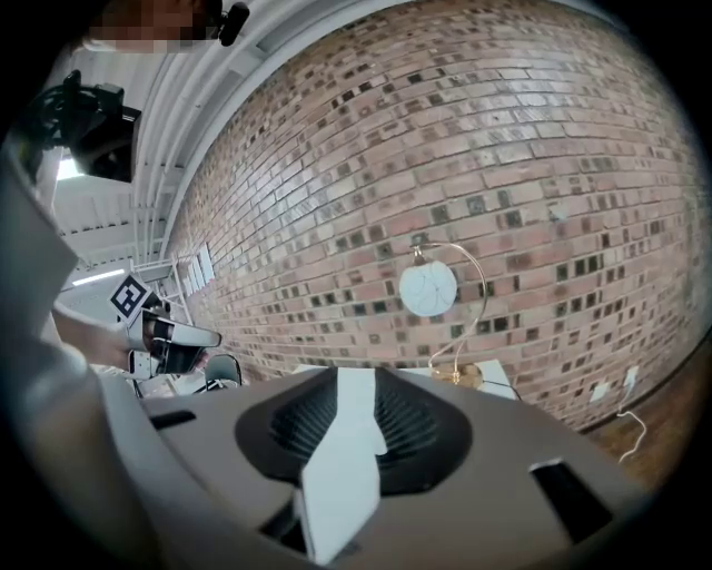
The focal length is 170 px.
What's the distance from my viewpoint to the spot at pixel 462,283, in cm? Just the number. 44.8
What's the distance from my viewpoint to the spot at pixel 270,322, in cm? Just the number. 85.9
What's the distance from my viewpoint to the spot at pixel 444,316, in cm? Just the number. 48.9
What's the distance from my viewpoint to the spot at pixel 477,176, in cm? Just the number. 36.1
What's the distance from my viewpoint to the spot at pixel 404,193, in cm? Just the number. 45.7
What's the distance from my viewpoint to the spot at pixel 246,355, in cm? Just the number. 112.2
